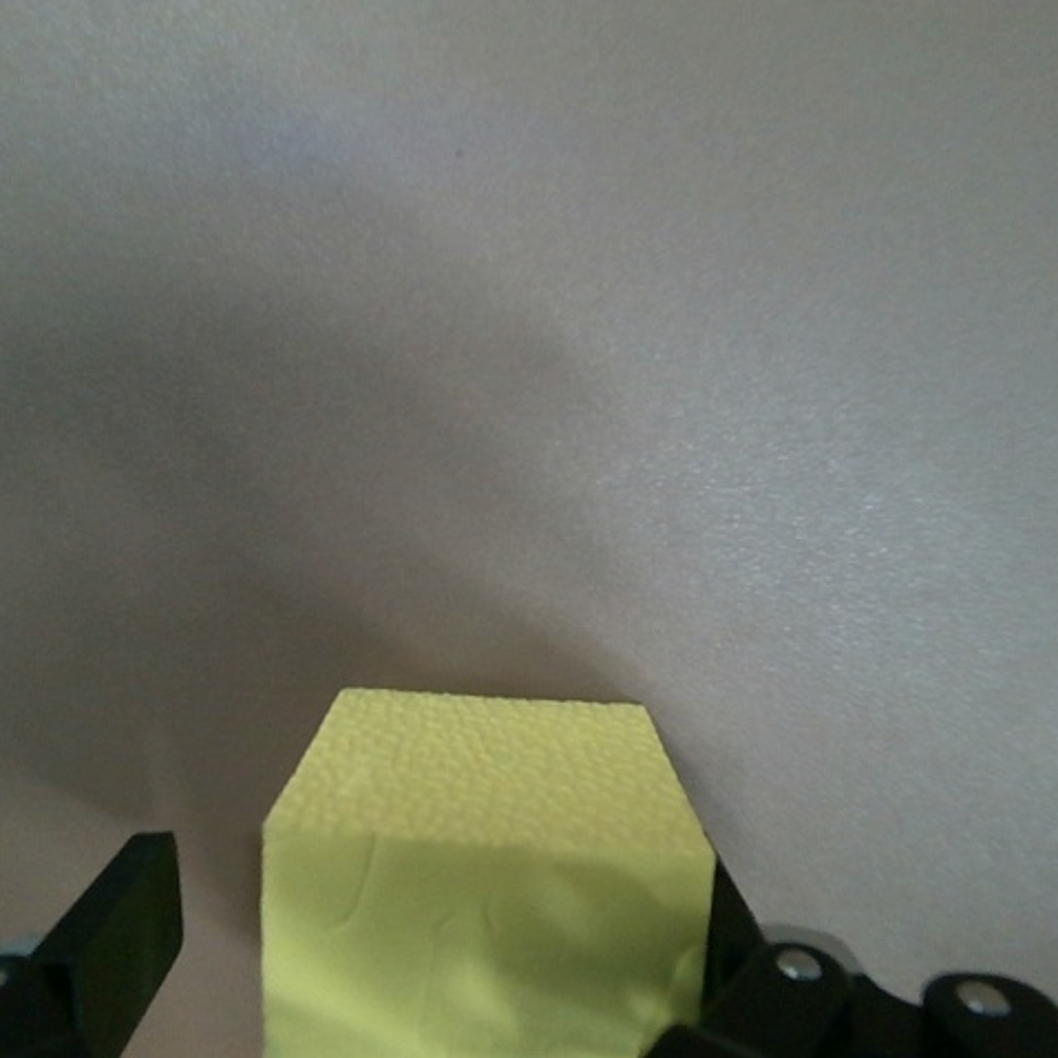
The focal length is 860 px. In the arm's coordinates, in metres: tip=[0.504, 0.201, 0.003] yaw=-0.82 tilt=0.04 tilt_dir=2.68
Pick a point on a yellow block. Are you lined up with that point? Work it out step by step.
Yellow block: at (484, 873)
Where the gripper would land: (421, 844)
Error right in the image ~ 0.013 m
Error up in the image ~ 0.023 m, after correcting for the viewing angle (in raw pixels, the point is below the landing spot)
Image right, in the arm's axes = (cos(yaw), sin(yaw)) = (cos(-0.82), sin(-0.82)) = (0.682, -0.731)
Image up, in the arm's axes = (-sin(yaw), cos(yaw)) = (0.731, 0.682)
Move = error right * image right + error up * image up = 0.013 * (0.682, -0.731) + 0.023 * (0.731, 0.682) = (0.026, 0.006) m
Target = tip + move = (0.504, 0.201) + (0.026, 0.006) = (0.530, 0.207) m
Length of the move = sqrt(0.026**2 + 0.006**2) = 0.027 m
Lined up (within 0.02 m)? 0.027 >= 0.02, so no
